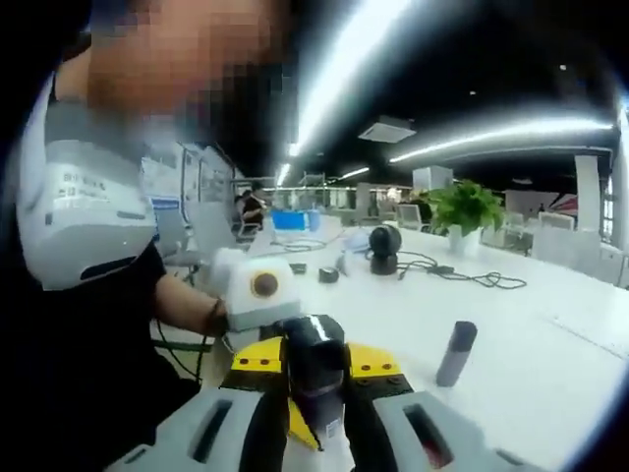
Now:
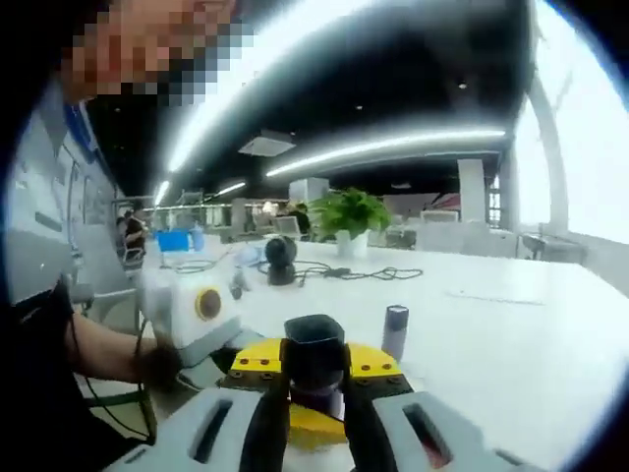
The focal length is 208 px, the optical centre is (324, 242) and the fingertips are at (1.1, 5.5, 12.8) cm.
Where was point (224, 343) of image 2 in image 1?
[275, 321]
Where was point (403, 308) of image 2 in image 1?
[472, 326]
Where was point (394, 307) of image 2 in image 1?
[463, 323]
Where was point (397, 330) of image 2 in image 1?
[460, 351]
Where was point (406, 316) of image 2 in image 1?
[473, 336]
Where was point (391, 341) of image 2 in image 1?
[451, 363]
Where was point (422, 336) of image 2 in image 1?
[491, 364]
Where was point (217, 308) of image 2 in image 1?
[274, 289]
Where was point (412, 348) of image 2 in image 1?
[473, 375]
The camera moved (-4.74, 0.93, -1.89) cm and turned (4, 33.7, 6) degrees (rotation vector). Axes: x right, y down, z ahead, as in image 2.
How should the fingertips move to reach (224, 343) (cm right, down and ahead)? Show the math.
In image 1: (275, 321)
Lens distortion: too large to triangulate
Depth by eye ≈ 14.6 cm
Right of the camera ≈ -8.4 cm
Down from the camera ≈ 8.5 cm
From the fingertips = (right, down, depth) − fingertips = (-8.4, 8.5, 14.6) − (1.1, 5.5, 12.8) = (-9.5, 3.0, 1.8) cm
Between the fingers? no
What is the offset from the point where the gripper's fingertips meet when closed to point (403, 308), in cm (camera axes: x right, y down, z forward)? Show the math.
In image 1: (472, 326)
Lens distortion: too large to triangulate
Depth by eye ≈ 22.7 cm
Right of the camera ≈ 9.4 cm
Down from the camera ≈ 7.8 cm
From the fingertips = (right, down, depth) − fingertips = (9.4, 7.8, 22.7) − (1.1, 5.5, 12.8) = (8.3, 2.3, 9.9) cm
Between the fingers? no
